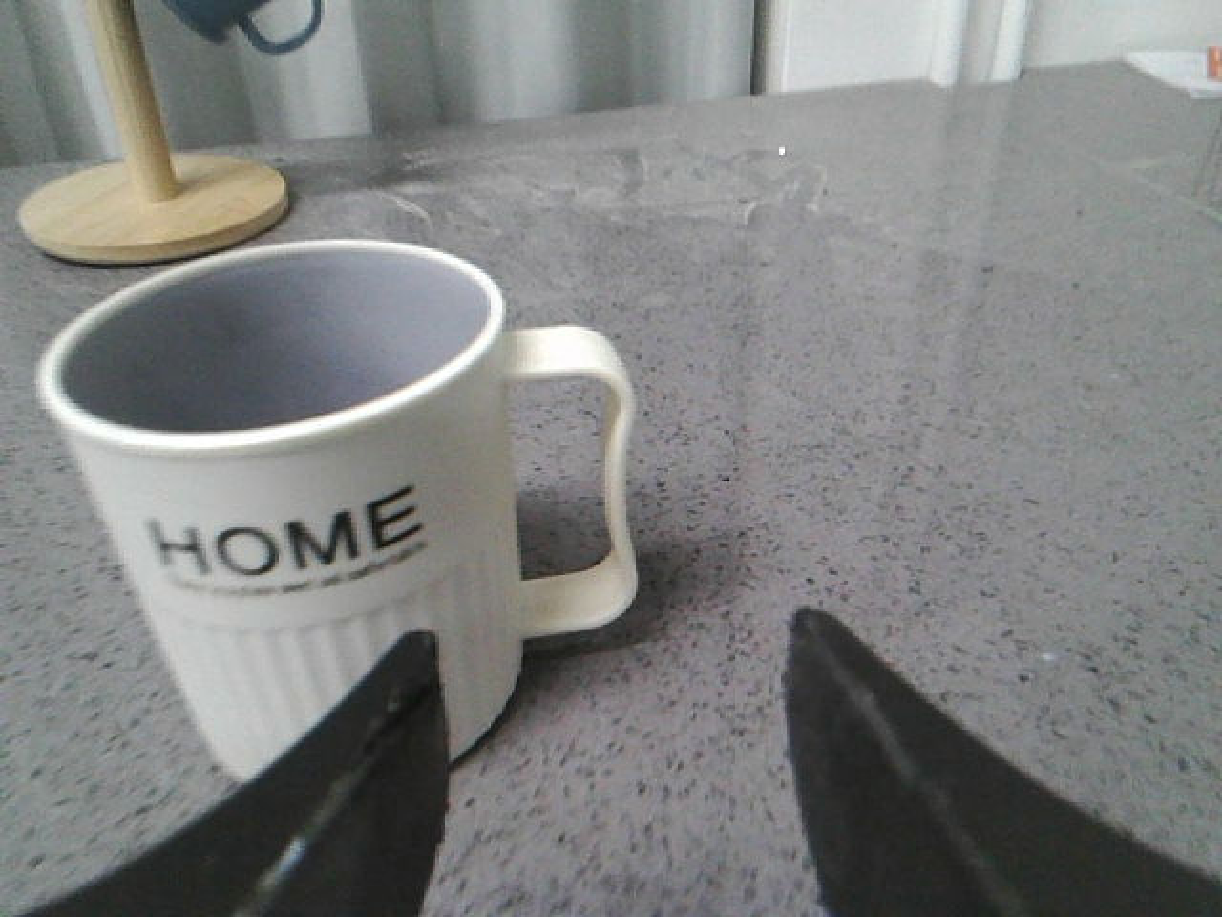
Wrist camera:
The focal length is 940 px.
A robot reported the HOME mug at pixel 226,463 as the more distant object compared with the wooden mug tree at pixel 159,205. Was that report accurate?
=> No.
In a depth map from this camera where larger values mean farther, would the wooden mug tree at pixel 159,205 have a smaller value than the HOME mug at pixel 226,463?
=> No.
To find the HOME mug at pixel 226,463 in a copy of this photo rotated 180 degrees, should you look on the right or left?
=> Right.
